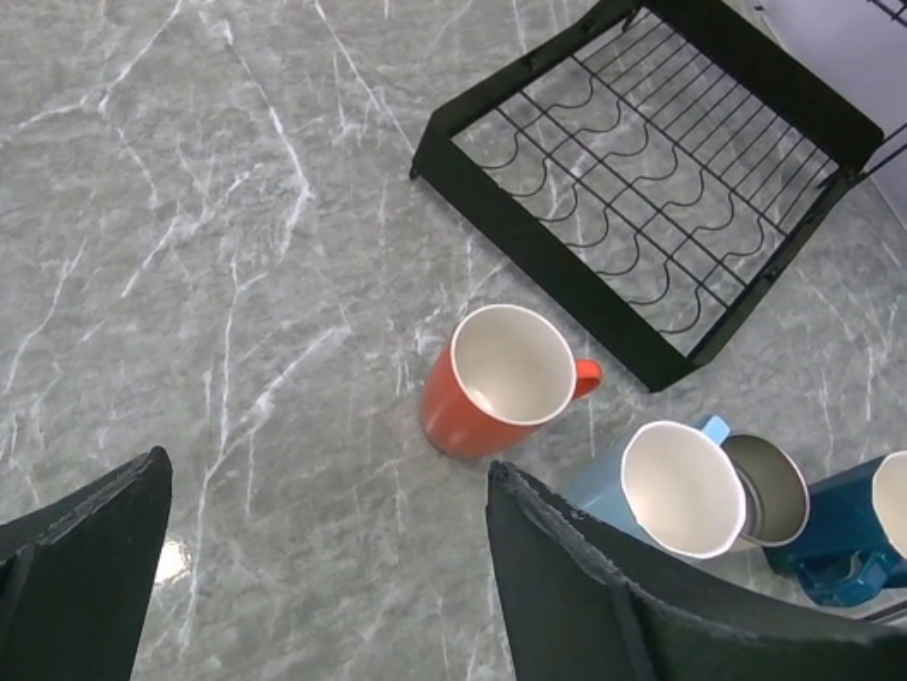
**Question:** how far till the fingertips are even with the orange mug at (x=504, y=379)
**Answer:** Estimated 9.2 inches.

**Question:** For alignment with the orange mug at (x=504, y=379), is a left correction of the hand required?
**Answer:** Nope

